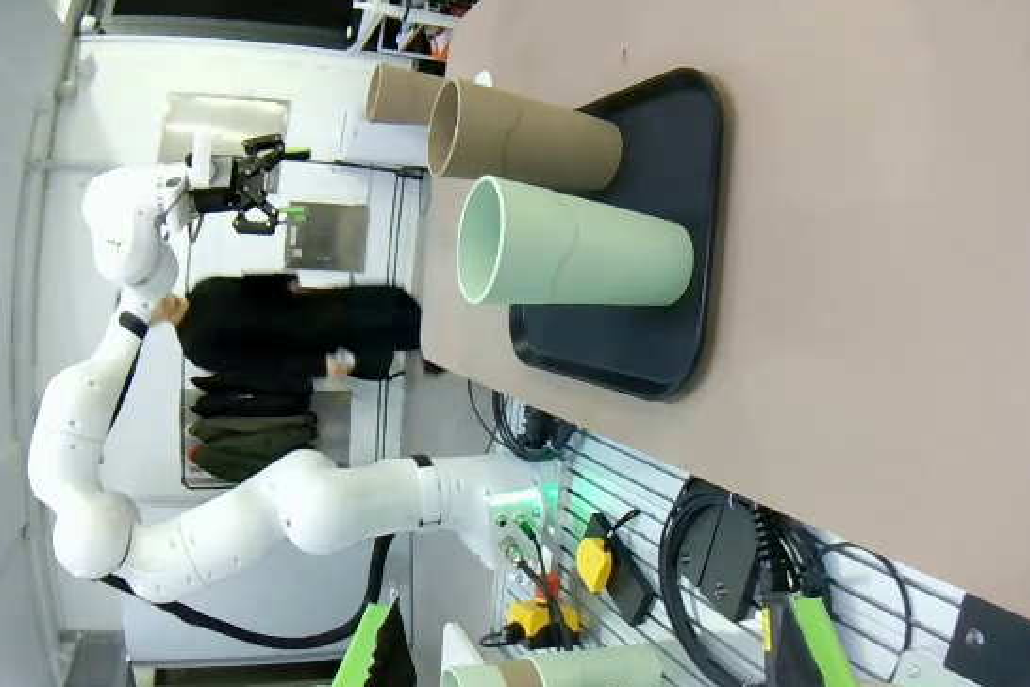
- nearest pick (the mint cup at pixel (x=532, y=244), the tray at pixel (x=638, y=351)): the mint cup
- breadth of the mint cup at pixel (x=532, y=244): 7.2 cm
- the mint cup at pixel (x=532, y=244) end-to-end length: 17.2 cm
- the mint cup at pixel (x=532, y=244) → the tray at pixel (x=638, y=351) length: 17.3 cm
